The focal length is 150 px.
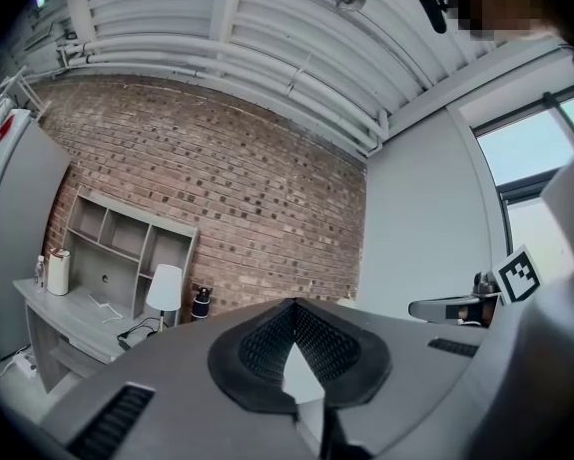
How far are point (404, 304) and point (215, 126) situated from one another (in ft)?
6.590

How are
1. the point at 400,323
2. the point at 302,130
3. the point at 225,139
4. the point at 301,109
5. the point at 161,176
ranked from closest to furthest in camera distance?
the point at 400,323 < the point at 161,176 < the point at 225,139 < the point at 301,109 < the point at 302,130

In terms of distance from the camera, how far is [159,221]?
725 millimetres

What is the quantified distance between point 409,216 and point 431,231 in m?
0.233

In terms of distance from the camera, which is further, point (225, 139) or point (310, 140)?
point (310, 140)

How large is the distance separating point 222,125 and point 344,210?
4.227ft

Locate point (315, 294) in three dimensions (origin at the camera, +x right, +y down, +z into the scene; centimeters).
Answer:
(22.4, 50.6, 111.9)

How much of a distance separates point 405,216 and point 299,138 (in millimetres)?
1185

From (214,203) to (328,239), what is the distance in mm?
916

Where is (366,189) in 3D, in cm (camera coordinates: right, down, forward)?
(89.3, -45.5, 153.8)

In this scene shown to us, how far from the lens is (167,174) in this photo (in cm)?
82.5

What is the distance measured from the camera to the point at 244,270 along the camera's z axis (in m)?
0.947

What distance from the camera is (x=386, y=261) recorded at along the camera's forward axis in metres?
1.147

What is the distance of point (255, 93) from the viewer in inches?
39.94

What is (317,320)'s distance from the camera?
0.081 m

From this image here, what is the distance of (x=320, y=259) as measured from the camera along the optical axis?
46.39 inches

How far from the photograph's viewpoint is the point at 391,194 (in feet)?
4.128

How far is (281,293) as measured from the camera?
101.7 centimetres

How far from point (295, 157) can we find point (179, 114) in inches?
40.95

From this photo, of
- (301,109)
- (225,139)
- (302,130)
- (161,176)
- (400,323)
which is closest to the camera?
(400,323)

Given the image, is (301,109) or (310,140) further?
(310,140)

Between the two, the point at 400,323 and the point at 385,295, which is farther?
the point at 385,295

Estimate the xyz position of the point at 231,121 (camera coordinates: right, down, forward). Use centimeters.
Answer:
(-46.3, -88.3, 104.3)
